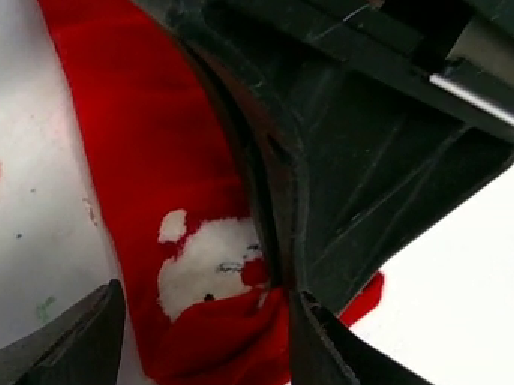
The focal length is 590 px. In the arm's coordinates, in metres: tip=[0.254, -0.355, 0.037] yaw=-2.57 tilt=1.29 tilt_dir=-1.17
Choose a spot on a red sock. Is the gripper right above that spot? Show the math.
Red sock: at (210, 324)
Where the gripper would land: (175, 313)
Offset right in the image ~ 0.009 m
Offset up in the image ~ -0.003 m
Image right, in the arm's axes = (cos(yaw), sin(yaw)) = (cos(-2.57), sin(-2.57)) = (-0.841, -0.541)
Image up, in the arm's axes = (-sin(yaw), cos(yaw)) = (0.541, -0.841)
Move = offset right * image right + offset up * image up = 0.009 * (-0.841, -0.541) + (-0.003) * (0.541, -0.841) = (-0.009, -0.002) m
Target = tip + move = (0.254, -0.355) + (-0.009, -0.002) = (0.245, -0.357) m
Distance to move = sqrt((-0.009)**2 + (-0.002)**2) = 0.009 m
Lined up (within 0.02 m)? 0.009 < 0.02, so yes
